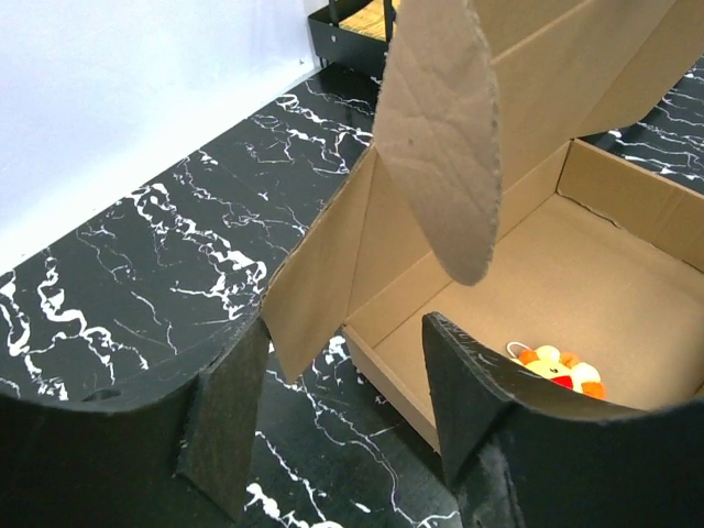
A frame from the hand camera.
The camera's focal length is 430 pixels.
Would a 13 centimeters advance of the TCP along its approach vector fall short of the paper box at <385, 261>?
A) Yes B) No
B
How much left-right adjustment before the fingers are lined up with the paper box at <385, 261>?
right 2.0 centimeters
